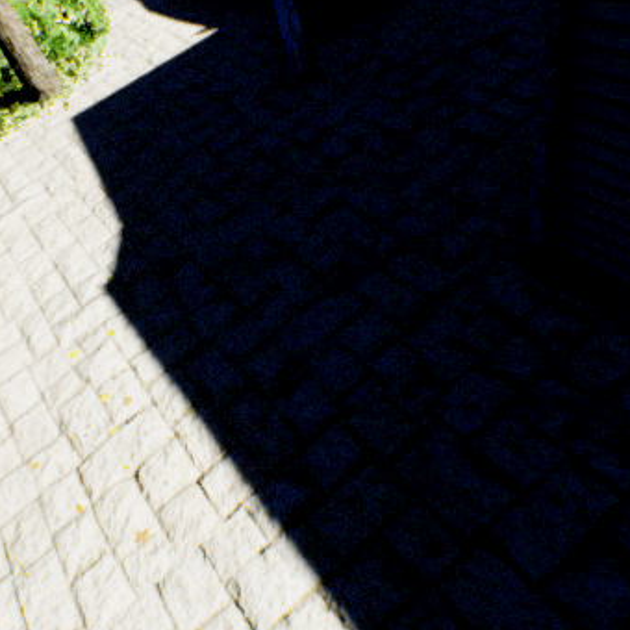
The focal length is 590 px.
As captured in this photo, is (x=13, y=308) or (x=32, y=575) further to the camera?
(x=13, y=308)

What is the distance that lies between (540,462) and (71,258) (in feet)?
16.2

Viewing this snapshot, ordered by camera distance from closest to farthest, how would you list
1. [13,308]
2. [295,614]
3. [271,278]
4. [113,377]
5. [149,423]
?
[295,614] → [149,423] → [113,377] → [271,278] → [13,308]

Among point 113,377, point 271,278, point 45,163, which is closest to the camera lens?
point 113,377

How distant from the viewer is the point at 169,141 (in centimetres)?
757

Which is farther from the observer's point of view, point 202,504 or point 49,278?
point 49,278

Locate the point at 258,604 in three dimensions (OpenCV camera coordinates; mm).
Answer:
(-410, 1801, 4134)

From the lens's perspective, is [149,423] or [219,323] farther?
[219,323]

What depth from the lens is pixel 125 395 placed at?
17.2 ft

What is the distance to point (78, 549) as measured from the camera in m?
4.49

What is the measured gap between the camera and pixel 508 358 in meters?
4.89

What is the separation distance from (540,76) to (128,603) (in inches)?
174

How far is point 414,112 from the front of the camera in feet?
22.8

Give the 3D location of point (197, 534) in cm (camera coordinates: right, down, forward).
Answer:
(-88, 152, 444)

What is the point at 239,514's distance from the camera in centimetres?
448

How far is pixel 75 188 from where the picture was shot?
289 inches

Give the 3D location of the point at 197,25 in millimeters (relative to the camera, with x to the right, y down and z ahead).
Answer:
(-2065, -5165, 9693)

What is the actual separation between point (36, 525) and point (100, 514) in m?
0.55

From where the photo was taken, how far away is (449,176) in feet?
20.3

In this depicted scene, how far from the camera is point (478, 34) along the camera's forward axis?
7.68 meters

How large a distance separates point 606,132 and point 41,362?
5075 millimetres

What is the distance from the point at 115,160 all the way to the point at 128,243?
5.90 feet

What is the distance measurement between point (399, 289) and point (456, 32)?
173 inches
